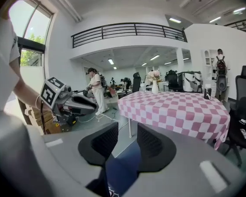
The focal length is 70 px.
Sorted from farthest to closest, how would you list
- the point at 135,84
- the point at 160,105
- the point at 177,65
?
the point at 177,65, the point at 135,84, the point at 160,105

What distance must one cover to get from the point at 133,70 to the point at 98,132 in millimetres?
6253

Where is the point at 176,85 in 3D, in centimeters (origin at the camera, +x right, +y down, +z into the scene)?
(237.4, -51.3, 238.5)

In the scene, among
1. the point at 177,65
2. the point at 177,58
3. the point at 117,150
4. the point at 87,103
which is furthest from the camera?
the point at 177,65

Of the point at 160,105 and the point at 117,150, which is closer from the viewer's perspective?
the point at 160,105

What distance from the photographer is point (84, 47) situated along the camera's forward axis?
84.93 inches

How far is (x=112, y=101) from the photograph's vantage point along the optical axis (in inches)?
147.15

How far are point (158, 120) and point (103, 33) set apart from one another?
12.255 feet

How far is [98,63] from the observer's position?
4.531 metres

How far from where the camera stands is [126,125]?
4.855 feet

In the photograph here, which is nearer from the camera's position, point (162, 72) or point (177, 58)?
point (177, 58)

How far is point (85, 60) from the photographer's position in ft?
11.907

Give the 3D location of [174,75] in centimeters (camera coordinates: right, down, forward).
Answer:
(231.7, -99.4, 235.6)

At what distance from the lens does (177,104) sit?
49.4cm

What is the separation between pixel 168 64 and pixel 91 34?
6.120 m

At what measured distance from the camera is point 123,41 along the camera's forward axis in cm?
211.3

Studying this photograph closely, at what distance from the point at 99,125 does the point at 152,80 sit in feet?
5.162

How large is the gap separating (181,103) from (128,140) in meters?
1.003

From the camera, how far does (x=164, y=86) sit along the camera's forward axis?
3.127m

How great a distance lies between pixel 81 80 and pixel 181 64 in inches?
213.33

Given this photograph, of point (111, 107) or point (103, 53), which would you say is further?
point (103, 53)

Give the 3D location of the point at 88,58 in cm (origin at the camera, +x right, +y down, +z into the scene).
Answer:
(-220.9, -244.6, 339.7)

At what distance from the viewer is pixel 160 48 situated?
277.6 centimetres
